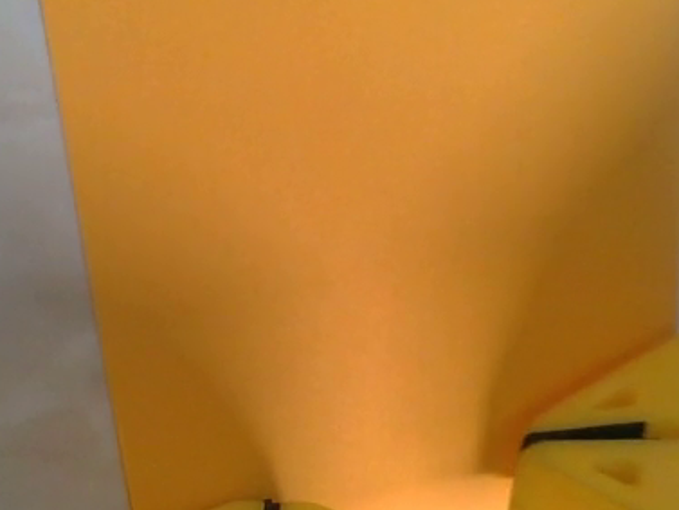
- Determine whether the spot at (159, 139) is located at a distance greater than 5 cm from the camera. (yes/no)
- Yes
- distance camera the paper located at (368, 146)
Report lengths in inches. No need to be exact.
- Somewhere near 4 in.
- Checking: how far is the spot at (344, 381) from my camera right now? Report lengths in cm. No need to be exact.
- I'd estimate 10 cm.
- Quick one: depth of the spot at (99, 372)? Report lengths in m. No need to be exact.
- 0.08 m, roughly.
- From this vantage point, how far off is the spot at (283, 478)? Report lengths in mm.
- The camera is 93 mm from the spot at (283, 478).
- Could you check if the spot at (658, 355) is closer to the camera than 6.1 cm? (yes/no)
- No
